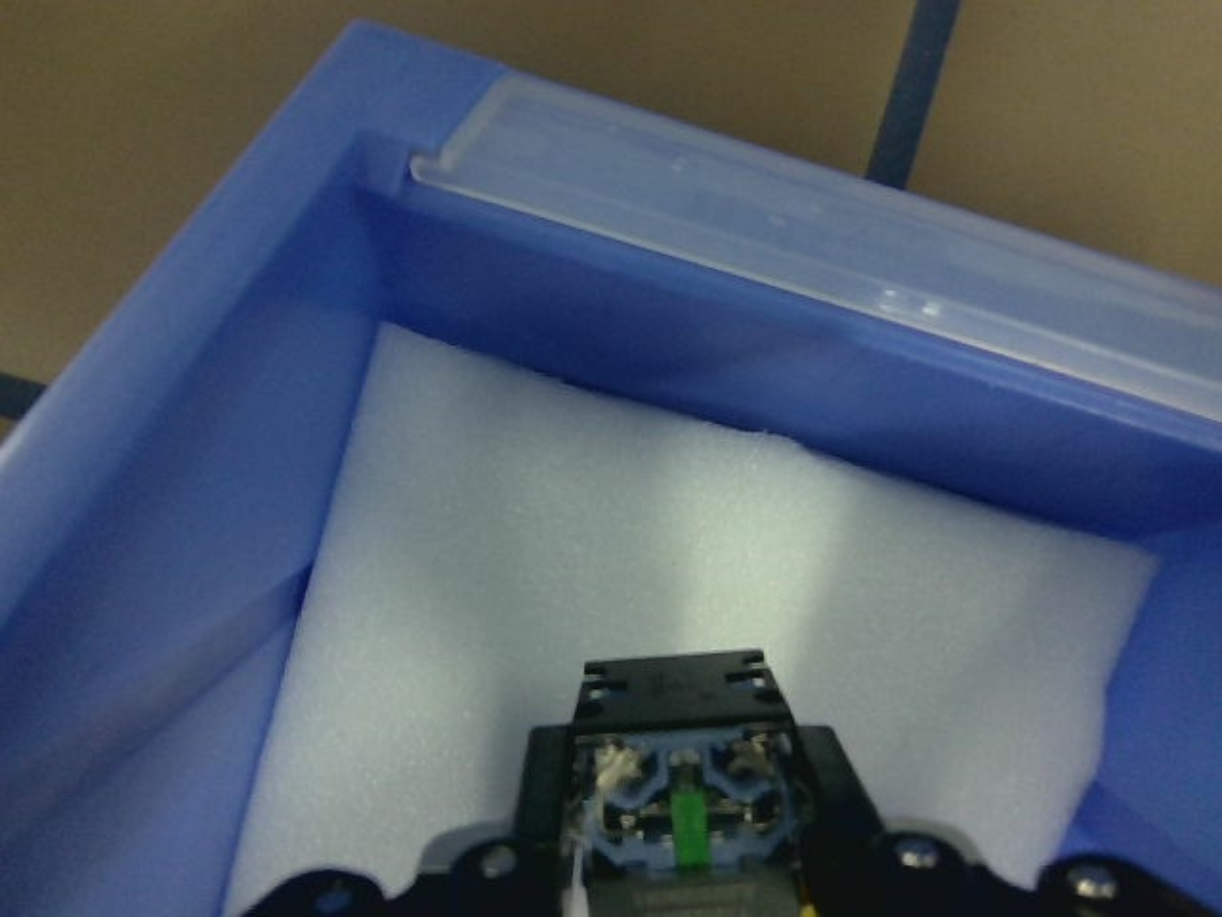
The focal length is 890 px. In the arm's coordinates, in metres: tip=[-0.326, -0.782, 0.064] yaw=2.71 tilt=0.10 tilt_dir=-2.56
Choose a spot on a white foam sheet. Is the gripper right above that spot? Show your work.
White foam sheet: pixel (527, 526)
Going straight down, the gripper lands at: (680, 778)
Gap right in the image: about -0.028 m
Gap up in the image: about 0.043 m
Image right, in the arm's axes = (cos(yaw), sin(yaw)) = (cos(2.71), sin(2.71)) = (-0.908, 0.418)
Image up, in the arm's axes = (-sin(yaw), cos(yaw)) = (-0.418, -0.908)
Move = gap right * image right + gap up * image up = -0.028 * (-0.908, 0.418) + 0.043 * (-0.418, -0.908) = (0.007, -0.051) m
Goal = tip + move = (-0.326, -0.782) + (0.007, -0.051) = (-0.319, -0.833) m
Length of the move = sqrt(0.007^2 + (-0.051)^2) = 0.051 m
Lined up (within 0.02 m)? 0.051 >= 0.02, so no
